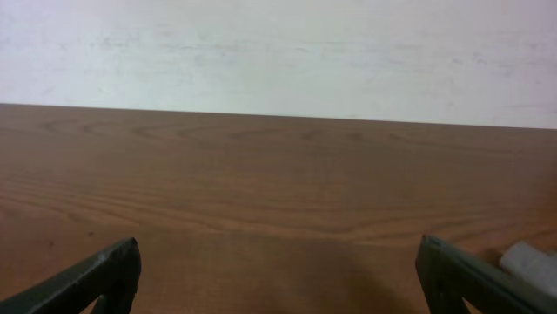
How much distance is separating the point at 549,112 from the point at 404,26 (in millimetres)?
327

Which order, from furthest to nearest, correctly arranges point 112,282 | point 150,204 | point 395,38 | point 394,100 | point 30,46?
point 30,46
point 394,100
point 395,38
point 150,204
point 112,282

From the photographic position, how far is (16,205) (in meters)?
0.359

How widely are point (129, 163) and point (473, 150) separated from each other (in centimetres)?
58.0

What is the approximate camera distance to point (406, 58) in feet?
1.678

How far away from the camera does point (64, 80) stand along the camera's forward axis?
0.623 meters

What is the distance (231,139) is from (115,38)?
323mm

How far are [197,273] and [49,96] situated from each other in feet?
2.080

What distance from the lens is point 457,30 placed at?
481 millimetres

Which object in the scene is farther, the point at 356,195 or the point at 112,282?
the point at 356,195

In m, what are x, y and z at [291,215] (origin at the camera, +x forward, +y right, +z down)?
(0.349, 0.019, 0.073)

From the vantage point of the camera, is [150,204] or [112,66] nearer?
[150,204]

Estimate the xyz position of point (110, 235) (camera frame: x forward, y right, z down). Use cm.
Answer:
(31.9, -18.9, 9.0)

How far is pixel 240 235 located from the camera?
319mm

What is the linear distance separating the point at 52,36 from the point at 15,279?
524 mm

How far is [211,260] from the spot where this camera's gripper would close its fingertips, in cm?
22.0

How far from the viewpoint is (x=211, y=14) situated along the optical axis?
518 mm

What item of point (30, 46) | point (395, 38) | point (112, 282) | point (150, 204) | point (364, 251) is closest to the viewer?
point (112, 282)

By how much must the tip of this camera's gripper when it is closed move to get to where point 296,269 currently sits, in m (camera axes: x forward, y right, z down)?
(0.188, 0.021, 0.079)

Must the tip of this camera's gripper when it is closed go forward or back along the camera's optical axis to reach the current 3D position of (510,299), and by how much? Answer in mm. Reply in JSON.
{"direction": "back", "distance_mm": 36}

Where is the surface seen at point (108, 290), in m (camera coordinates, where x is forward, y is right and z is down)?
(0.080, -0.048, 0.039)

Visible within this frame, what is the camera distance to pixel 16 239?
1.021 feet

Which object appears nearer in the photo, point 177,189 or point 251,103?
point 177,189

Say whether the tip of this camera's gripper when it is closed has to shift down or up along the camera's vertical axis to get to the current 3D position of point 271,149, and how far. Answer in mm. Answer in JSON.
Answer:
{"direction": "up", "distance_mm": 46}

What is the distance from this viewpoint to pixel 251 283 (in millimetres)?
269

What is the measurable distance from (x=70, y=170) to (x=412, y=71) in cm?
60.2

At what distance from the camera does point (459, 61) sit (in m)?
0.502
